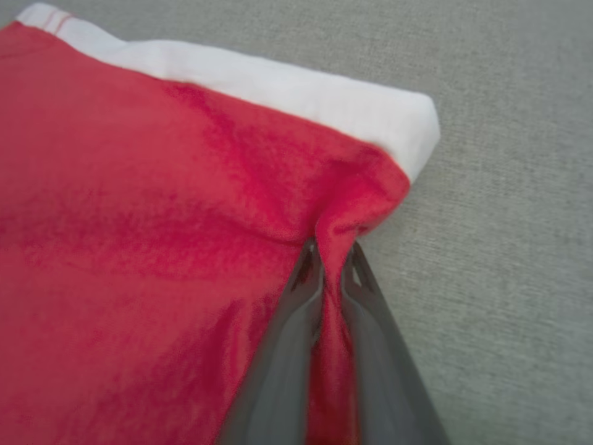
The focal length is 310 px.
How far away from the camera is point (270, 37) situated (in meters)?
0.147

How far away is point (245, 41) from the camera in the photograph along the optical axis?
147 millimetres

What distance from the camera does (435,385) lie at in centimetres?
8.9

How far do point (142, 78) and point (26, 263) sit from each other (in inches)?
3.37

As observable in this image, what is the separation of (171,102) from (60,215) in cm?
6.0

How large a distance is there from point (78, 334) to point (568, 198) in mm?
178

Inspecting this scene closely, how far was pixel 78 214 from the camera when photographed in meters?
0.113

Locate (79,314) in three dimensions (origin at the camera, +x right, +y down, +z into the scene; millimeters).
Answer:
(-70, 30, 103)

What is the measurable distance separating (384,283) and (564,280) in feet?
0.205

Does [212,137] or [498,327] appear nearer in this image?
[498,327]

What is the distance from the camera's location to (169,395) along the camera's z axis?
0.091 metres

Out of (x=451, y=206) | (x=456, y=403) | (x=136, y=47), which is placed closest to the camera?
(x=456, y=403)

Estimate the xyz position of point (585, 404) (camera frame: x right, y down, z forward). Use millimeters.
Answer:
(88, 56, 84)

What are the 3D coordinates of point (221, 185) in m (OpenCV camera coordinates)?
(-0.027, -0.013, 0.112)

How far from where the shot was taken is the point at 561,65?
5.23 inches

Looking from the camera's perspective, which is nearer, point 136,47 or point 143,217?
point 143,217

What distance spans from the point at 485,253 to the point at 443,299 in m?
0.023

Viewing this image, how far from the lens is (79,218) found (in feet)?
0.369

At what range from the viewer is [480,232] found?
0.341 feet

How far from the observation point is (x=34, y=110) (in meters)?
0.133

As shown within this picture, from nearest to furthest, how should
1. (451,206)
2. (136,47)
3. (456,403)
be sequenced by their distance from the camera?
(456,403)
(451,206)
(136,47)

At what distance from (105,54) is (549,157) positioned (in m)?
0.199

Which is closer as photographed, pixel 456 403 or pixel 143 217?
pixel 456 403
